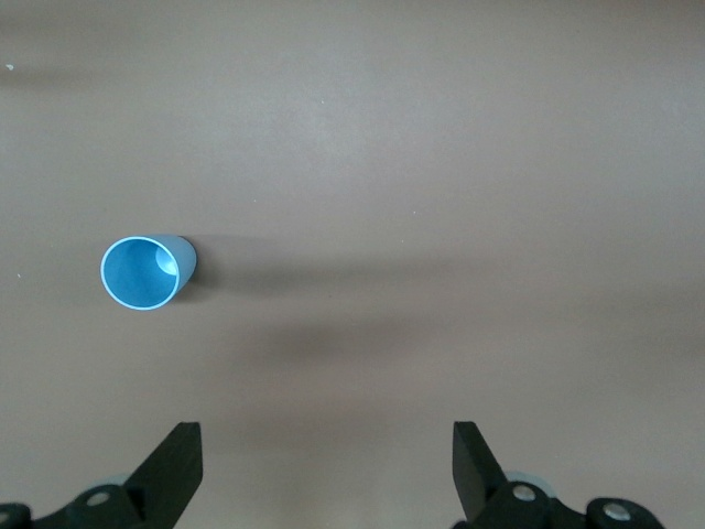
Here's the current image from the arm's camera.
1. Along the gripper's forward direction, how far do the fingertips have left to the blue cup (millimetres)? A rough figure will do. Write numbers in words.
three hundred forty-seven millimetres
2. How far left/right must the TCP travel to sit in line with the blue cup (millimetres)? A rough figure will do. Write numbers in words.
left: two hundred forty-one millimetres
